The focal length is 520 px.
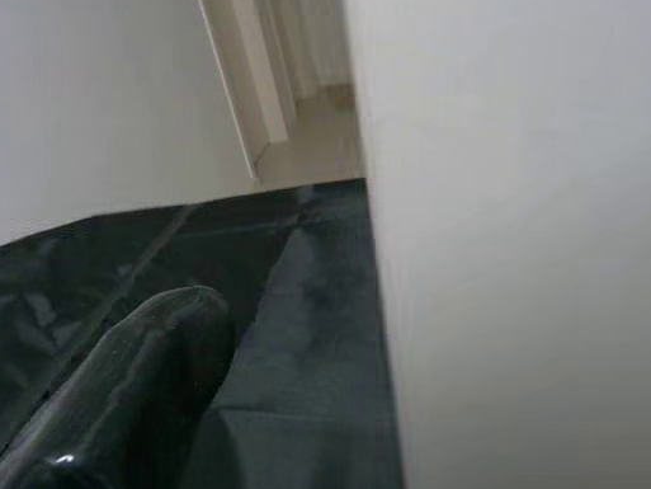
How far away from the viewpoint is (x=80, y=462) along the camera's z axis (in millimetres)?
58

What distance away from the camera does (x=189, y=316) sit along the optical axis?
0.084 meters

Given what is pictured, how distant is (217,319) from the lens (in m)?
0.092

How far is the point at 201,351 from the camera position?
0.277 ft

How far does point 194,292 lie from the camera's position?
0.330 feet

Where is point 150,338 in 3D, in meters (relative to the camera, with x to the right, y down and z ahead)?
(-0.025, 0.013, 0.075)

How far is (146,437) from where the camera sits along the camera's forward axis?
6.7 centimetres

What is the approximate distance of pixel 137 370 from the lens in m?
0.068

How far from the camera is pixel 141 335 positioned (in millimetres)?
75

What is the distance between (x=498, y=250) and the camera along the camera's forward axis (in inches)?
2.37

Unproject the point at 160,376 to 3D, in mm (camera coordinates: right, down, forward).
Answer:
(-22, 17, 70)

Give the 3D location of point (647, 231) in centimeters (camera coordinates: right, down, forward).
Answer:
(3.5, -0.1, 5.5)

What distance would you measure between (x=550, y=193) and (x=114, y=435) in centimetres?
5.7
